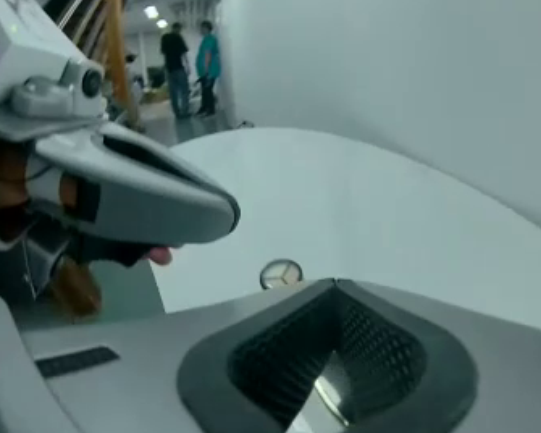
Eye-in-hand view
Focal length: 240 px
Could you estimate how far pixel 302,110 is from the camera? 41.7 inches
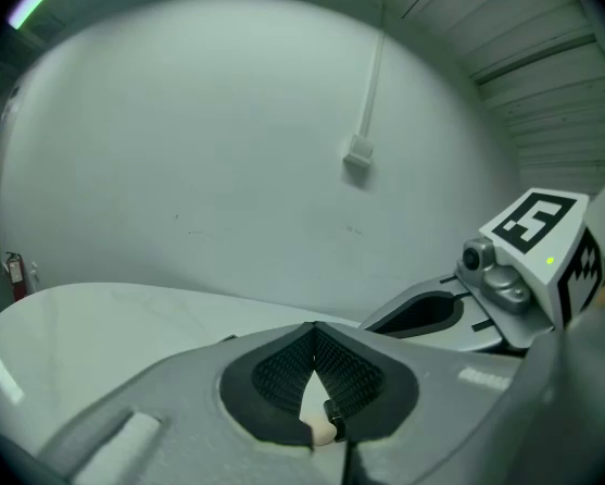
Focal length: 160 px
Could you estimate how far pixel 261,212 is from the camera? 20.2 inches
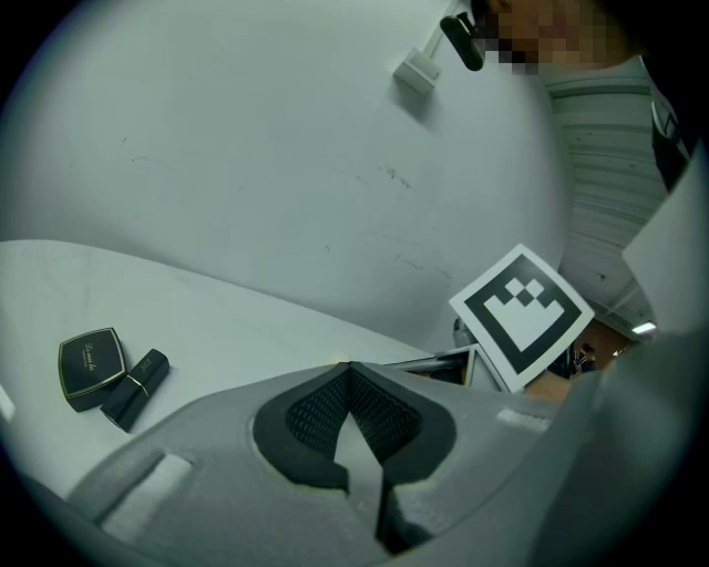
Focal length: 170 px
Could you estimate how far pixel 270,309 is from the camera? 10.9 inches
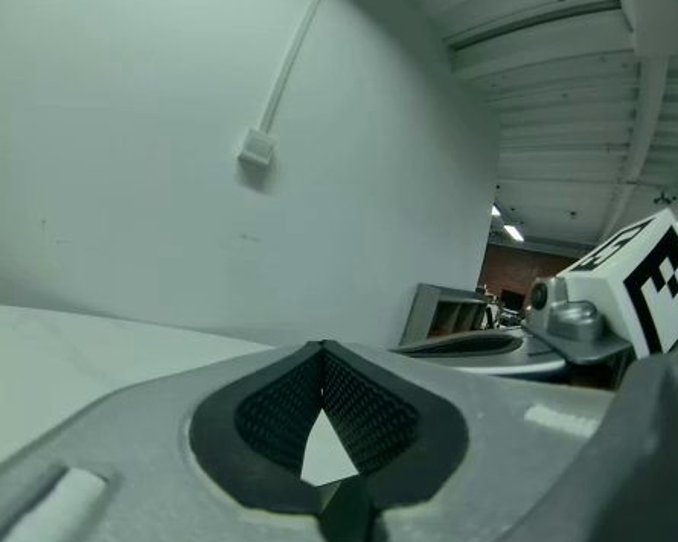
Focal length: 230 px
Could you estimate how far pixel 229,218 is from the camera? 24.7 inches
